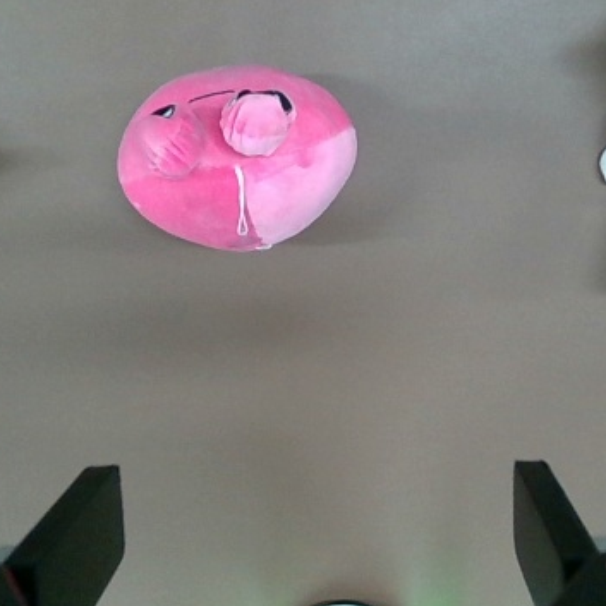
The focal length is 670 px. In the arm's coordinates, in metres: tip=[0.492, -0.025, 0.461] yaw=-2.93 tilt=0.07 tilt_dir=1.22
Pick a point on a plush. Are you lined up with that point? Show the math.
Plush: at (234, 153)
Where the gripper would land: (365, 207)
Error right in the image ≈ -0.087 m
Error up in the image ≈ 0.061 m
Image right, in the arm's axes = (cos(yaw), sin(yaw)) = (cos(-2.93), sin(-2.93)) = (-0.978, -0.210)
Image up, in the arm's axes = (-sin(yaw), cos(yaw)) = (0.210, -0.978)
Move = error right × image right + error up × image up = -0.087 × (-0.978, -0.210) + 0.061 × (0.210, -0.978) = (0.098, -0.041) m
Goal = tip + move = (0.492, -0.025) + (0.098, -0.041) = (0.590, -0.066) m
Length of the move = √(0.098² + (-0.041)²) = 0.106 m
Lined up (within 0.02 m)? 0.106 ≥ 0.02, so no
